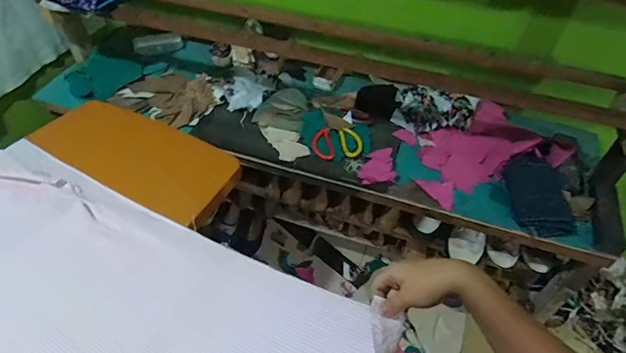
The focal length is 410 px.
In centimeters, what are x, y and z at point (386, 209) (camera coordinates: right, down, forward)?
(19.8, 9.1, 112.1)

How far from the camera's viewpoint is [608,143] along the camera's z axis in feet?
3.952

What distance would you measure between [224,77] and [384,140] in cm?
56.7

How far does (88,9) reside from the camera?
1017 mm

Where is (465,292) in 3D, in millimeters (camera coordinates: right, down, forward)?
(158, 121, 429)

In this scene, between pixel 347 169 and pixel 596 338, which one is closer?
pixel 347 169

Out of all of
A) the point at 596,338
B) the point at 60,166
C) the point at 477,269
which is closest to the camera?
the point at 477,269

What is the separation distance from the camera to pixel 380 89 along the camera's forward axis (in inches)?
50.36

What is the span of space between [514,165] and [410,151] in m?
0.260

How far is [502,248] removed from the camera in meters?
1.102

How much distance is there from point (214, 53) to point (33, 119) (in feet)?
1.917

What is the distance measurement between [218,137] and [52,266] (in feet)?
1.800

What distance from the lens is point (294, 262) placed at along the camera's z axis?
158.7 centimetres

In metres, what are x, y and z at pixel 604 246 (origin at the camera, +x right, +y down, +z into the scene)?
(0.655, 0.156, 0.932)

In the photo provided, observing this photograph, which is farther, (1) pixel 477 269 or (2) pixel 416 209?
(2) pixel 416 209

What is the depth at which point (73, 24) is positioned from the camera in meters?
1.251

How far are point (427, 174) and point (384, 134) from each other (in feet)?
0.546

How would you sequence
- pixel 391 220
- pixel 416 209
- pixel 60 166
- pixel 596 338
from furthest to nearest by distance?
pixel 596 338, pixel 391 220, pixel 416 209, pixel 60 166

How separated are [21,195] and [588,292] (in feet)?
5.826

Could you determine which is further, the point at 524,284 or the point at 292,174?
the point at 524,284

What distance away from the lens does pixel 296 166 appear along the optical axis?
1.051 m

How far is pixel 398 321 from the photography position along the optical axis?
1.614 feet

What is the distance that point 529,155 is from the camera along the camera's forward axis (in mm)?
1053
